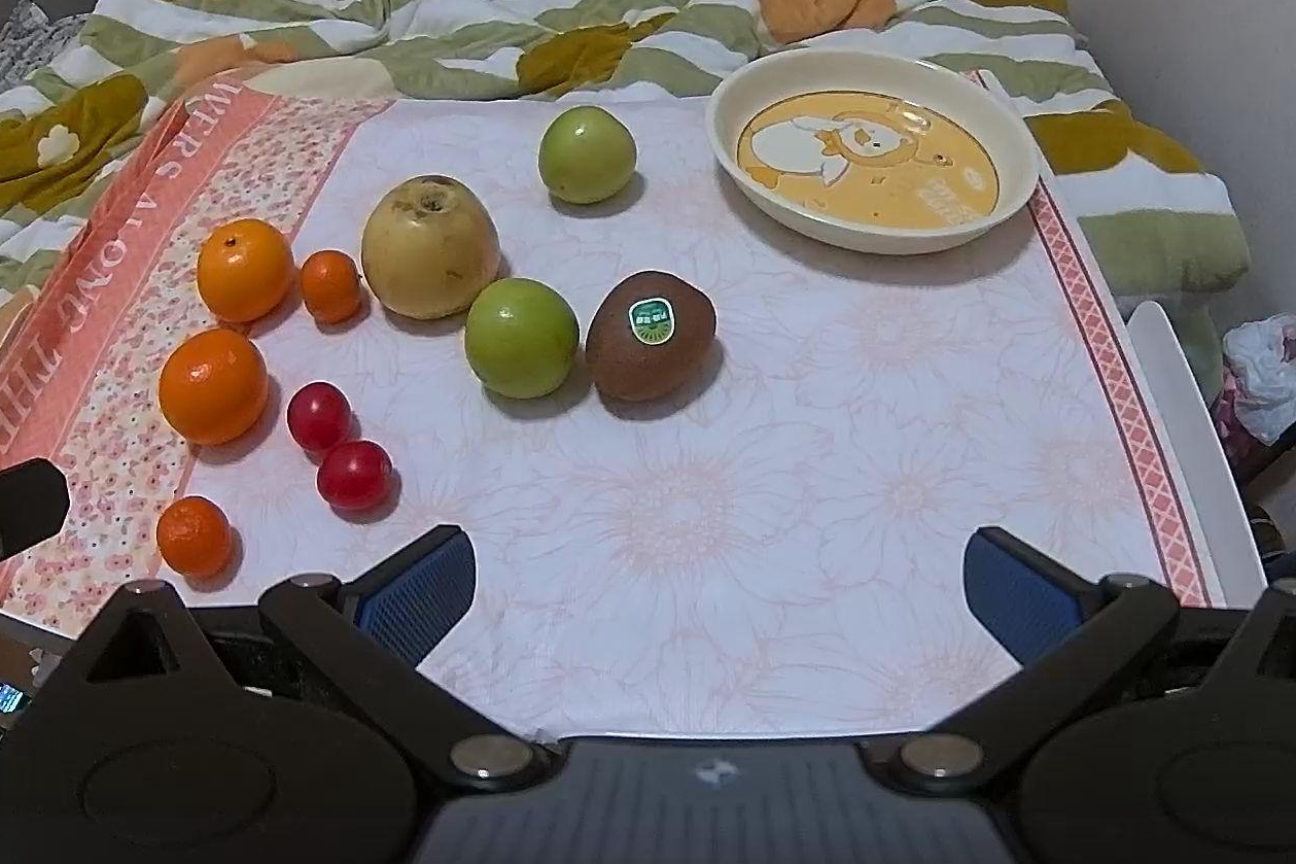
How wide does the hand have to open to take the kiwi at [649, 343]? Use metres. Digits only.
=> 0.051
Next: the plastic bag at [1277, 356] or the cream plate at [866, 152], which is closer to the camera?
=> cream plate
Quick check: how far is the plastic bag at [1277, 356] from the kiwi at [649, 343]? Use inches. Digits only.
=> 30.5
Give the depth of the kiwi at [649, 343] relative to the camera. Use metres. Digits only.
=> 0.324
